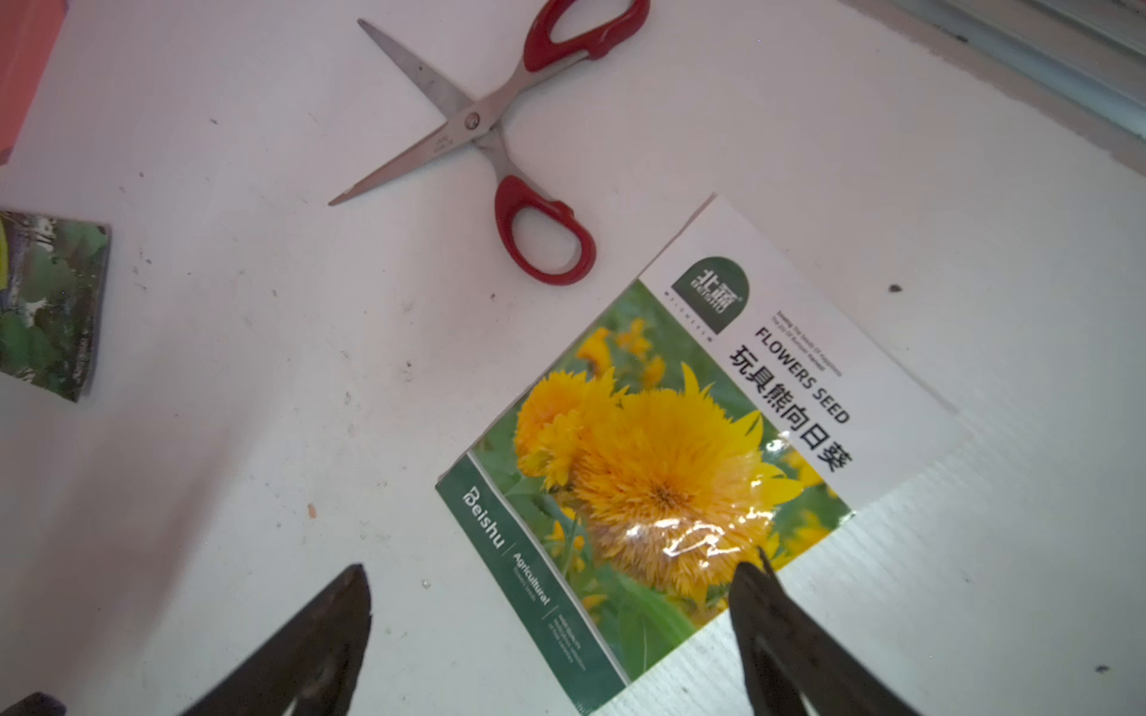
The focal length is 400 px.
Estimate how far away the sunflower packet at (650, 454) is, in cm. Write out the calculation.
Real span ≈ 17.8 cm
Opposite edges: (491, 572), (843, 314)
Span in pixels = √((843 - 491)² + (572 - 314)²) = 436 px
Depth = focal length · real span / span in pixels = 400 · 17.8 / 436 = 16.3 cm
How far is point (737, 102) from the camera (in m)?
0.158
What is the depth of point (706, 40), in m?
0.161
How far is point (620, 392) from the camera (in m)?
0.170
